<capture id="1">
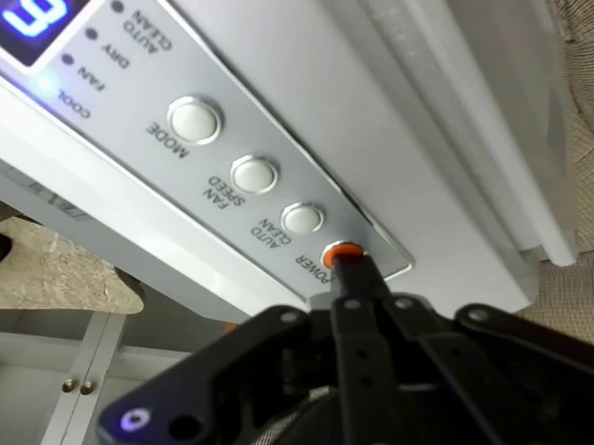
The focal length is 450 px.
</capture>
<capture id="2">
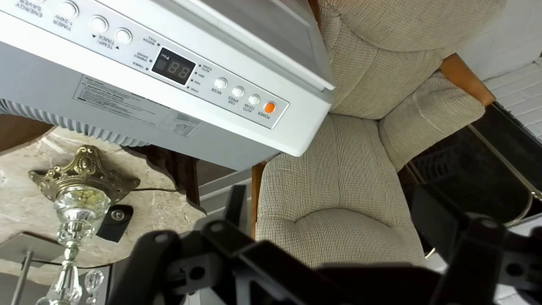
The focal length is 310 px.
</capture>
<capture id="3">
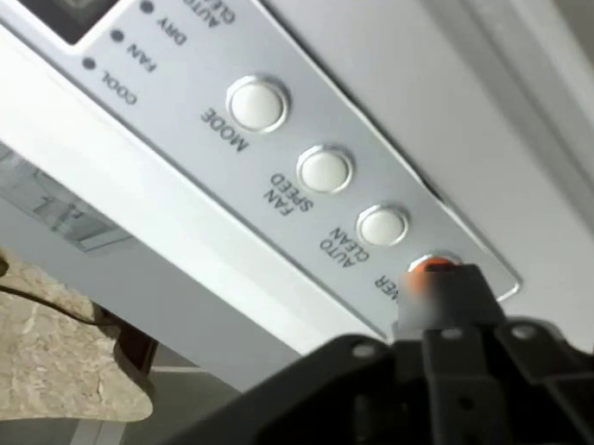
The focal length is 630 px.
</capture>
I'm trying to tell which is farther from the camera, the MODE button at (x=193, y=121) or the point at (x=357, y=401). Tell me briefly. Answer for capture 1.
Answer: That would be the MODE button at (x=193, y=121).
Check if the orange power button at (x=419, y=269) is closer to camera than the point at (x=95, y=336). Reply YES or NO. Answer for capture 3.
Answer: YES
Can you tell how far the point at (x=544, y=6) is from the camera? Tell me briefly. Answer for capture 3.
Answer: 151 millimeters, roughly.
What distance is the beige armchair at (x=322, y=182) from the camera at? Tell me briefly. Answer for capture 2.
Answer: Looks like 890 millimeters.
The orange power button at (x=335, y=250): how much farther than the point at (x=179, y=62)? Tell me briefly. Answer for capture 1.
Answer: Just about 54 millimeters.
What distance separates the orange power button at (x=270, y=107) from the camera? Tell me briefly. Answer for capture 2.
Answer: Depth: 424 millimeters.
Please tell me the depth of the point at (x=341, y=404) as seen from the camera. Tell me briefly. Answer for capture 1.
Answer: The camera is 86 millimeters from the point at (x=341, y=404).
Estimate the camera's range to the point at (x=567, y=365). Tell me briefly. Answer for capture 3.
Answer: Roughly 112 millimeters.
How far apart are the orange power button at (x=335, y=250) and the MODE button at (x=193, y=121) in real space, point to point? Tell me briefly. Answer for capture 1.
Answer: I'd say 73 millimeters.
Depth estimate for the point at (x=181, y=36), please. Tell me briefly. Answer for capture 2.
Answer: I'd say 333 millimeters.
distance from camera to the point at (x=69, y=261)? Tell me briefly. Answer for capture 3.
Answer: That's 267 millimeters.
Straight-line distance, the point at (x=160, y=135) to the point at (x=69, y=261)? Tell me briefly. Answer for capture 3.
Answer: Best guess: 127 millimeters.
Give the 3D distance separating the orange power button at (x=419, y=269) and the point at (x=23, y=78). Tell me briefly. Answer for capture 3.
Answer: 107 millimeters or so.
